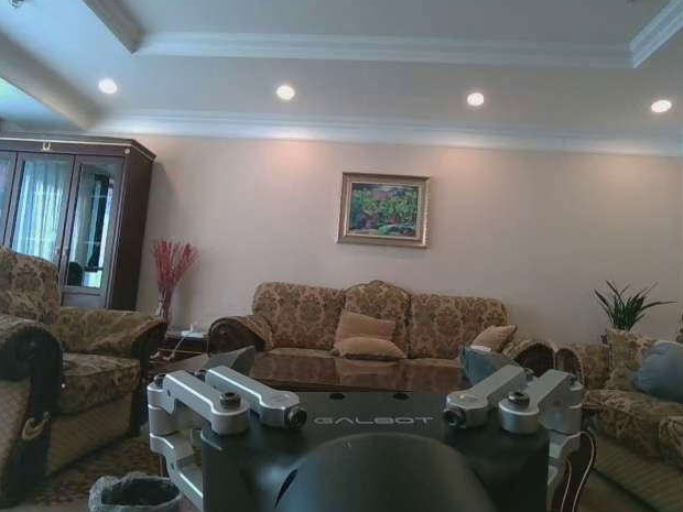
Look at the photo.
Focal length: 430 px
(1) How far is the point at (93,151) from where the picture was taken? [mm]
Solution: 3577
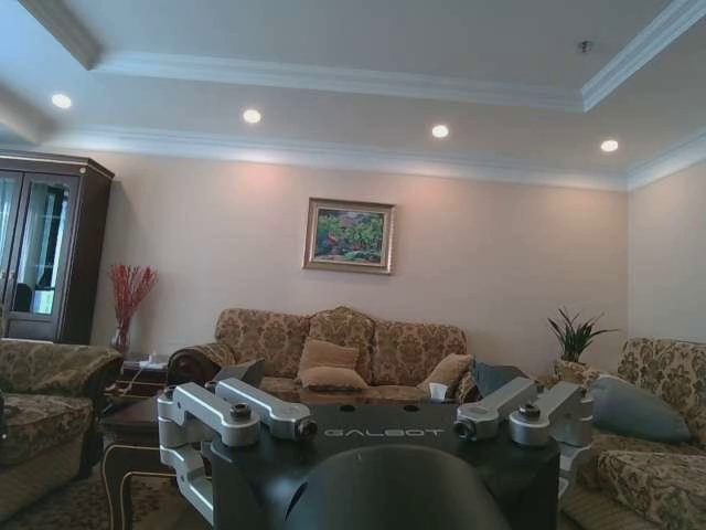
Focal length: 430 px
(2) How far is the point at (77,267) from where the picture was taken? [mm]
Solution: 3446
